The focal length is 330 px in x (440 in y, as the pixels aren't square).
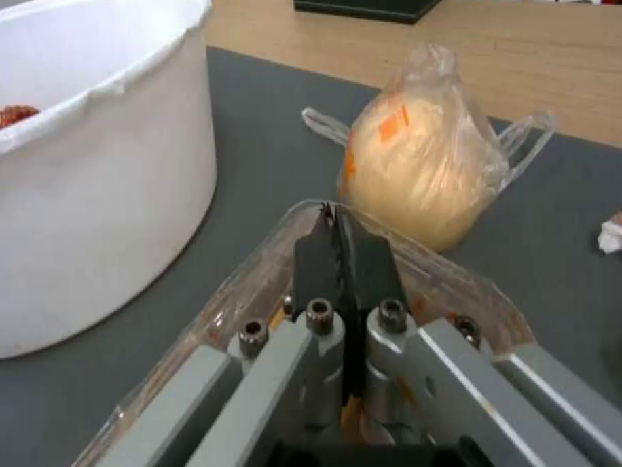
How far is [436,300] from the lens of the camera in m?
0.157

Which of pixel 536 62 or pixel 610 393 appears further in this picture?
pixel 536 62

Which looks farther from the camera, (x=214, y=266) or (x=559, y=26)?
(x=559, y=26)

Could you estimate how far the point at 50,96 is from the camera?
10.78 inches

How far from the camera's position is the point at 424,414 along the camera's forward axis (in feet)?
0.261

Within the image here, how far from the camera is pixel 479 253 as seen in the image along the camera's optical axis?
0.597 feet

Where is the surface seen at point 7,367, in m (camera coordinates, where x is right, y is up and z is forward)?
(-0.160, -0.053, 0.170)

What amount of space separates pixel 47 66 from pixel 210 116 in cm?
16.0

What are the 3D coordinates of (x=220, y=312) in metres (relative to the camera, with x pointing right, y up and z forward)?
(-0.048, -0.031, 0.174)

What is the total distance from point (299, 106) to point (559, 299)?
0.233m

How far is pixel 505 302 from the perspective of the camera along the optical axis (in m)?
0.159

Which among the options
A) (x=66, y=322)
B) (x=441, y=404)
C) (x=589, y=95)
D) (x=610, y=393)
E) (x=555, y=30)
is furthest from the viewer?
(x=555, y=30)

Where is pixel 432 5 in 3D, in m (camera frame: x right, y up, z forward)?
(0.175, 0.246, 0.471)

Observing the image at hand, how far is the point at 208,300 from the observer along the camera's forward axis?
181 mm

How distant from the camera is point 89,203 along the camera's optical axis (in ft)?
0.482

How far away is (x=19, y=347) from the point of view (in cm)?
16.7

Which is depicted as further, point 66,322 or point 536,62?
point 536,62

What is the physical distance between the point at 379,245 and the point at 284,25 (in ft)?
1.473

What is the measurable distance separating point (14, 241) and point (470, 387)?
0.554ft

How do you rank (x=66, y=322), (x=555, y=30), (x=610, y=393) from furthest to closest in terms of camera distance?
(x=555, y=30), (x=66, y=322), (x=610, y=393)

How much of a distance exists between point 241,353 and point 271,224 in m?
0.128

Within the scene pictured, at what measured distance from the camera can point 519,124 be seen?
23.6cm

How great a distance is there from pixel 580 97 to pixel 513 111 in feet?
0.181
